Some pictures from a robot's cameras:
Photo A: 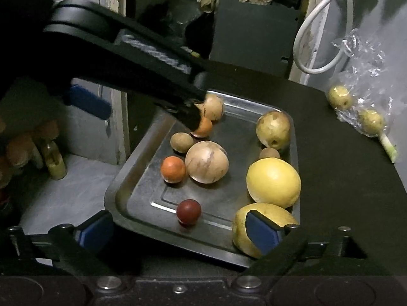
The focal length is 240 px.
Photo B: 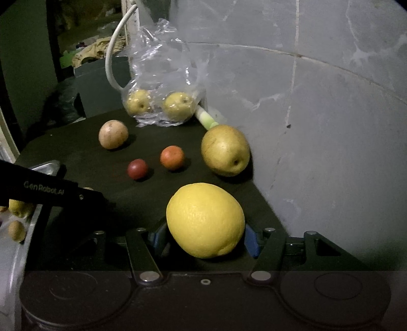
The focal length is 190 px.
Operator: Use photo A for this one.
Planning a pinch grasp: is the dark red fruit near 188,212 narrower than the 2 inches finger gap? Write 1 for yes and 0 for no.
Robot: 1
